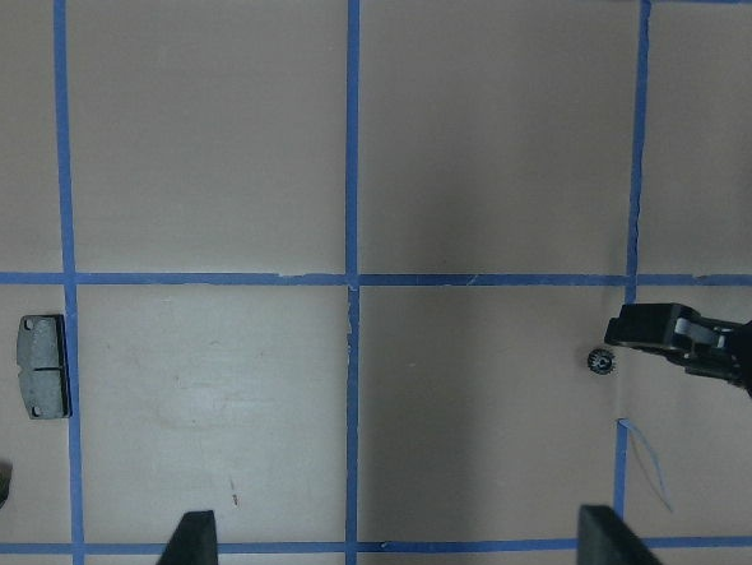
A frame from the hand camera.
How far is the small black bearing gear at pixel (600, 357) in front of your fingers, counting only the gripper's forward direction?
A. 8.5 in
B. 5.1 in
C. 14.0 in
C
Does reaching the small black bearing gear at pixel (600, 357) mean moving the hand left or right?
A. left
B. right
B
